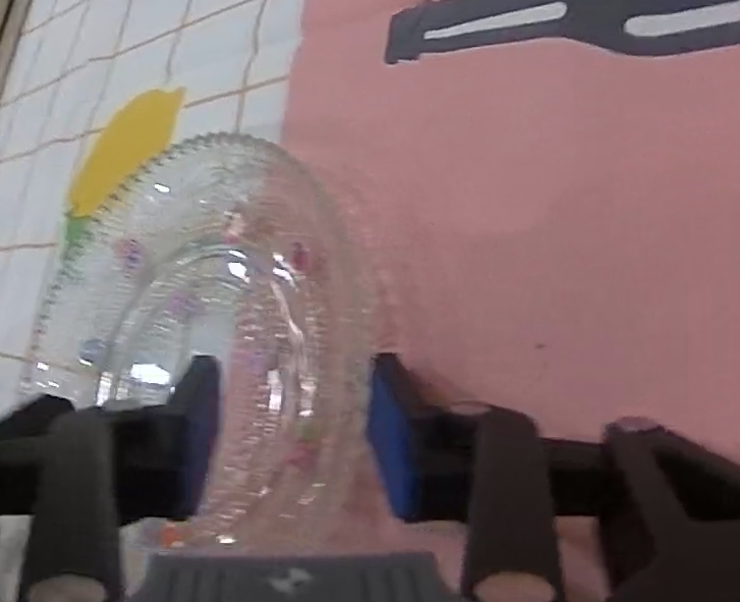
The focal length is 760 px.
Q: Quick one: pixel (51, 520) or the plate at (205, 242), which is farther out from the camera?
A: plate at (205, 242)
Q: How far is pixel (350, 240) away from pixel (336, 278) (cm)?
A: 1
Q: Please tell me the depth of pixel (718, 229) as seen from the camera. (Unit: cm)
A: 13
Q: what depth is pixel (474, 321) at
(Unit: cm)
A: 16
